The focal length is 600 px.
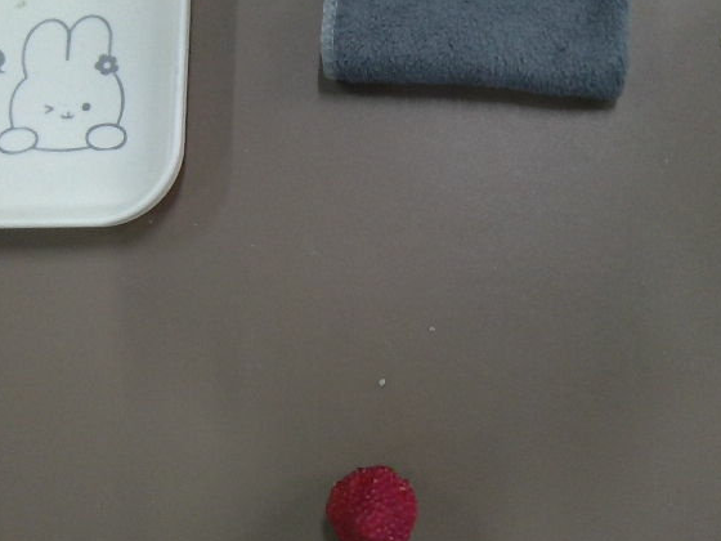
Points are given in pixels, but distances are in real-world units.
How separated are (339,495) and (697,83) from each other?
21.3 centimetres

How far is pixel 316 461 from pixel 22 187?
0.174 meters

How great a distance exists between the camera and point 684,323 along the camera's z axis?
0.227m

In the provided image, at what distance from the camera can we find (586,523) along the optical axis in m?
0.220

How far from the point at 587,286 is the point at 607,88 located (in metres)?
0.078

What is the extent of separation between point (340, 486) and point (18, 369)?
0.482ft

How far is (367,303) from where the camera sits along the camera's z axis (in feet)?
0.789

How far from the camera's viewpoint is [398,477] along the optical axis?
21.5 centimetres

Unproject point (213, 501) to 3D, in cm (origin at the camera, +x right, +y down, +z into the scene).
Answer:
(-5.8, 9.2, 23.6)

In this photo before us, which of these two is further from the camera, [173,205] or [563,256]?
[173,205]

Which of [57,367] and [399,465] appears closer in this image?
[399,465]

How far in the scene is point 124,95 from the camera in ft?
0.863

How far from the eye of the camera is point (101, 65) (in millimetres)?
267

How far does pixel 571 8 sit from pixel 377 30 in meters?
0.078

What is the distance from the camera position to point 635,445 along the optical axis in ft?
0.730

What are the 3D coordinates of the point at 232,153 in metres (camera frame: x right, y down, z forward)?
(-0.055, -0.050, 0.255)

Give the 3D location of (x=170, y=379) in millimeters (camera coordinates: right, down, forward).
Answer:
(-78, 45, 245)

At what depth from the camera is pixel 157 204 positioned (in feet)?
0.839

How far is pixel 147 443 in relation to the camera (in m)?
0.242
